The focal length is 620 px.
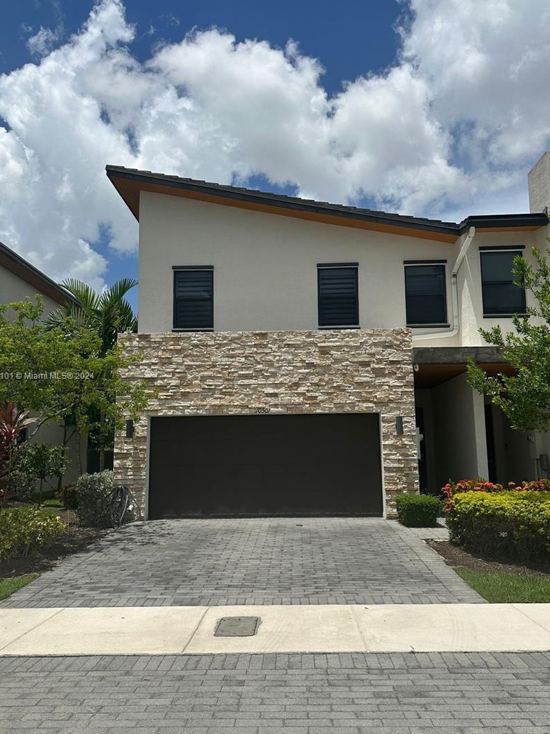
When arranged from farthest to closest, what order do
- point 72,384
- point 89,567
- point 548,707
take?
point 72,384, point 89,567, point 548,707

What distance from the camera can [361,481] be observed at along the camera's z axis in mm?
14954

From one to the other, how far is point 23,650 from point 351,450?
9.90 meters

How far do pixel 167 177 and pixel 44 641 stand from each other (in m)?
12.5

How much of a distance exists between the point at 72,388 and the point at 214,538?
13.3 feet

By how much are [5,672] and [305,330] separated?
1159cm

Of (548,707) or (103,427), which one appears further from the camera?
(103,427)

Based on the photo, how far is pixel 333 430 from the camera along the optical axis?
1516 cm

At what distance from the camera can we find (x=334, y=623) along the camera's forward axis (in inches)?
270

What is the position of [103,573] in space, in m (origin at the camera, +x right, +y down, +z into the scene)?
(-2.65, 3.18, 9.44)

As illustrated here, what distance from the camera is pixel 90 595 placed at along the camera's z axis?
8.23 m

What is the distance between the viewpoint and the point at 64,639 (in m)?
6.54

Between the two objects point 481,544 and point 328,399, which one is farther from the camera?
point 328,399

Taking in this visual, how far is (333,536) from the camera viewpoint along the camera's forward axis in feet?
40.3

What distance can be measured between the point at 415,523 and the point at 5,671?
9.36 m

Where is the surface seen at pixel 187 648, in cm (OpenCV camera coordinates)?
(-88, 284, 618)

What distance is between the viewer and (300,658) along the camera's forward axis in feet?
19.3

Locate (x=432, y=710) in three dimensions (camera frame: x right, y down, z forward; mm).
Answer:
(1222, 2661, 4725)

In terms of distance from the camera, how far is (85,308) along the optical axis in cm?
1936

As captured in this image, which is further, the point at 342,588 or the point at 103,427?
the point at 103,427

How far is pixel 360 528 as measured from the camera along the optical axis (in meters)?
13.1

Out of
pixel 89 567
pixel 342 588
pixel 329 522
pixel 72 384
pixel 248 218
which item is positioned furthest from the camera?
pixel 248 218

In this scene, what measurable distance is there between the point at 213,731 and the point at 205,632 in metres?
2.20
